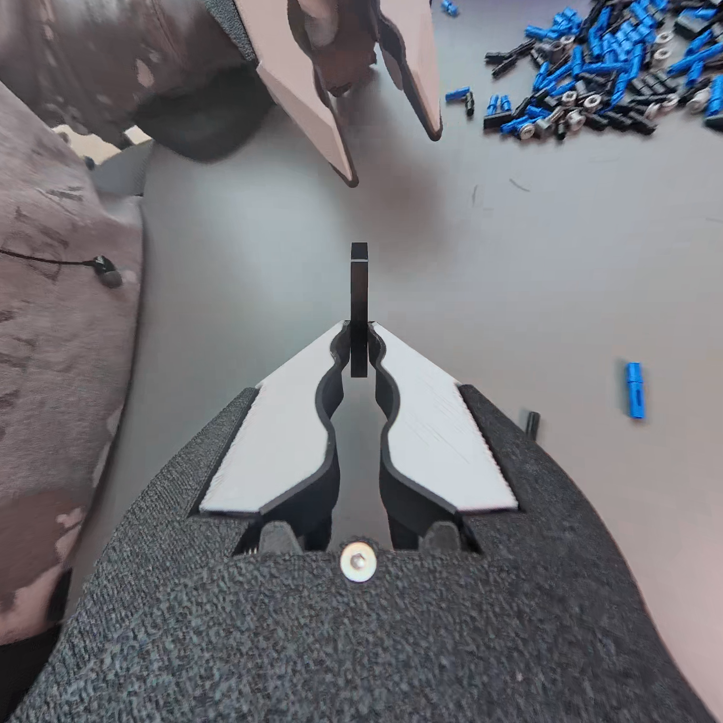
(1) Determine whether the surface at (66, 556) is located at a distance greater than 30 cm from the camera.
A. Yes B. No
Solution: B.
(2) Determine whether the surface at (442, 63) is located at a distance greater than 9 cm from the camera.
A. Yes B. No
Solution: A.
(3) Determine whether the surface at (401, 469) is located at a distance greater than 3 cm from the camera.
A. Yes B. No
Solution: A.
